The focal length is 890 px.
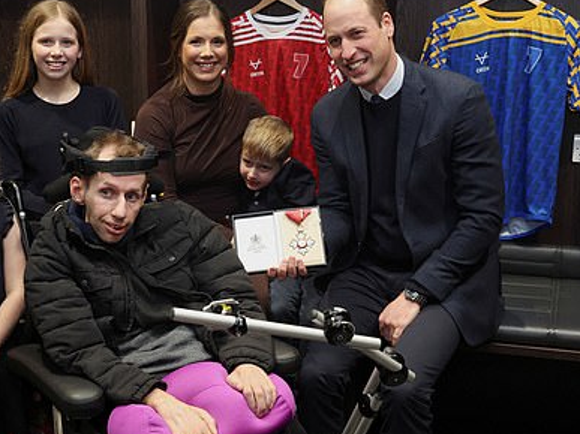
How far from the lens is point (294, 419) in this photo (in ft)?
6.45

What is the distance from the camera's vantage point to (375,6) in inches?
89.7

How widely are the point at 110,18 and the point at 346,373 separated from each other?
192cm

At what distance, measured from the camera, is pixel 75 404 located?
1701 mm

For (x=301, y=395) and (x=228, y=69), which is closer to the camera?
(x=301, y=395)

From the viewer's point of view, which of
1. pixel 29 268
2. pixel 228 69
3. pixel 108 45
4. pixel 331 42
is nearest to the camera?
pixel 29 268

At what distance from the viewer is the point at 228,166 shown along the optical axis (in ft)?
8.98

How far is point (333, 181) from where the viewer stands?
251cm

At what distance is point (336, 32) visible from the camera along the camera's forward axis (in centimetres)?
228

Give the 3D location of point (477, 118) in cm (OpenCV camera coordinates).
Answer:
(48, -25, 232)

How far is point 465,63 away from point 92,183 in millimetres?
1553

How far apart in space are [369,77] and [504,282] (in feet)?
3.22

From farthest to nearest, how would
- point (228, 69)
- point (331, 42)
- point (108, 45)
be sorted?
point (108, 45)
point (228, 69)
point (331, 42)

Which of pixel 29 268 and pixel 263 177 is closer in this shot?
pixel 29 268

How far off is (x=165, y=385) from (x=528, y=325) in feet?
3.63

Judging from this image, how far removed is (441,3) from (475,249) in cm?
117

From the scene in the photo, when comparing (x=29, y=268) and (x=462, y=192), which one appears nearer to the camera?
(x=29, y=268)

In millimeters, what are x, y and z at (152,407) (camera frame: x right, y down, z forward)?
(-275, 382, 1767)

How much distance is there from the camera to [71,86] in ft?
8.99

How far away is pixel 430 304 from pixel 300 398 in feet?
1.38

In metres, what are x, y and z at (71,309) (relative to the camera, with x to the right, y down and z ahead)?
(-0.47, 0.20, 1.90)

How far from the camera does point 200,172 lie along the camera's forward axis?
107 inches

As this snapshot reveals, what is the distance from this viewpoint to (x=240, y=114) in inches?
109
